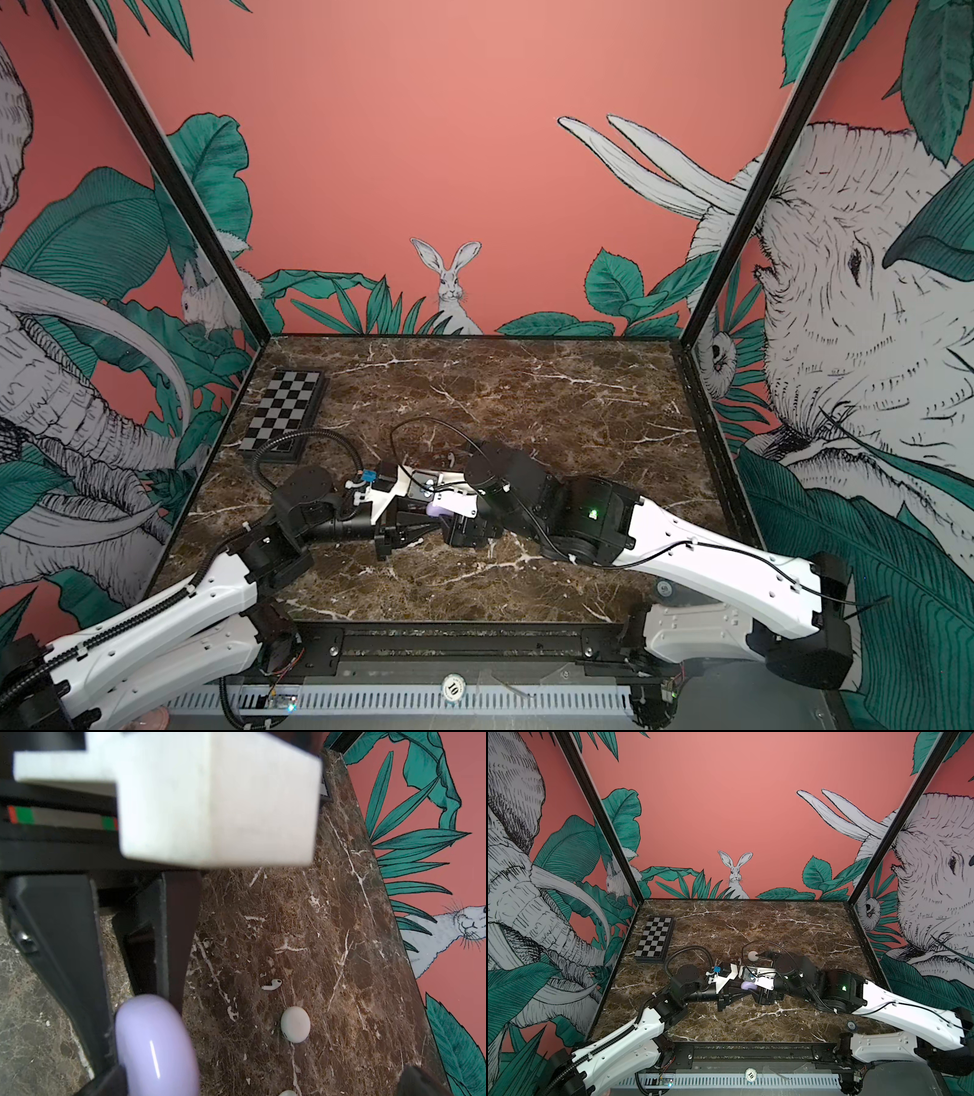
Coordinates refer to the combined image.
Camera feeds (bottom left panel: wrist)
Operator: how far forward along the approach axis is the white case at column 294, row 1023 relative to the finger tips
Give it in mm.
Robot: It's 248 mm.
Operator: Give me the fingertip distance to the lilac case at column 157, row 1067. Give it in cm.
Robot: approx 3.4 cm
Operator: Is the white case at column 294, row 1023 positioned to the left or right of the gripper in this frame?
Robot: Pretty sure it's right.
